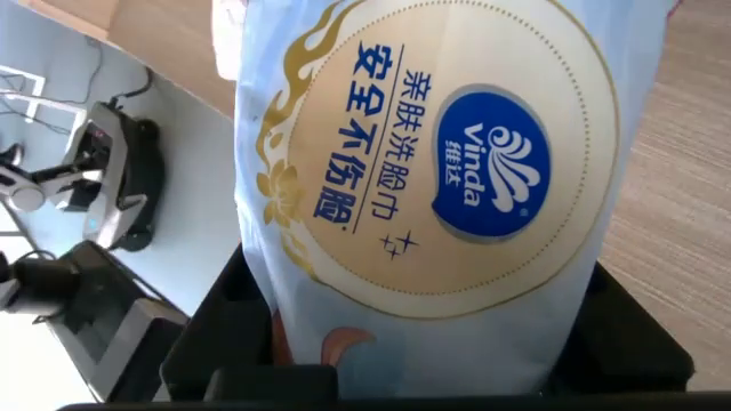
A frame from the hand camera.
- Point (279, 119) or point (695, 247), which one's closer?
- Point (279, 119).
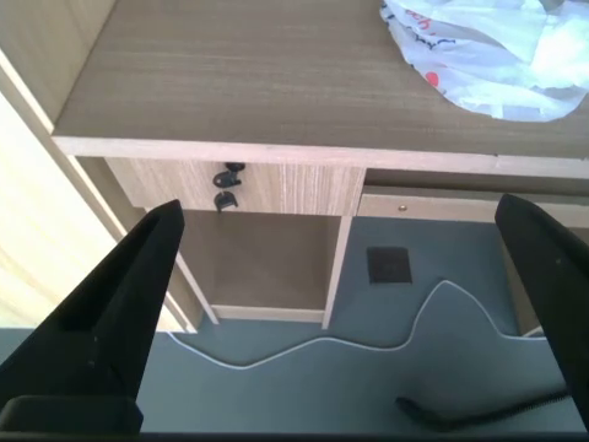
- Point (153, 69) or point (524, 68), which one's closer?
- Point (524, 68).
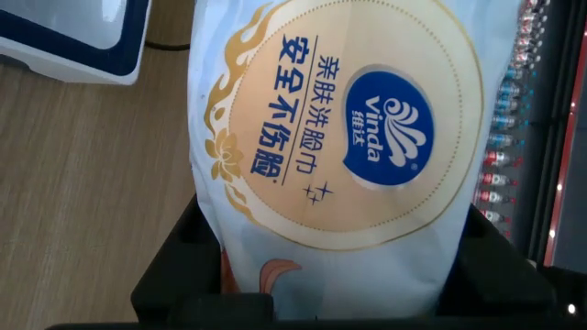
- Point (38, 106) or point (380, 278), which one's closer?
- Point (380, 278).
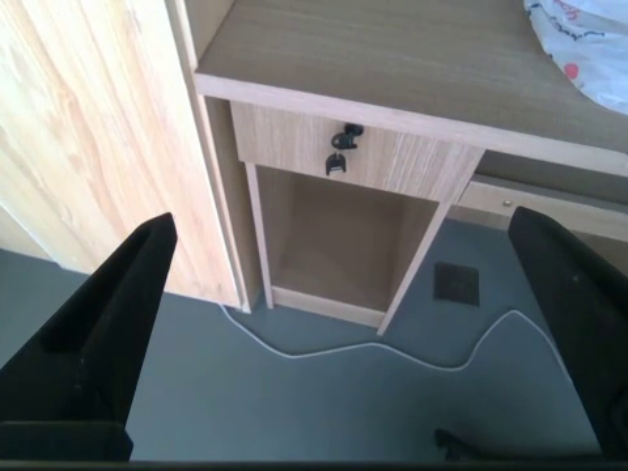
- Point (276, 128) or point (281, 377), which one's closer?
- Point (276, 128).
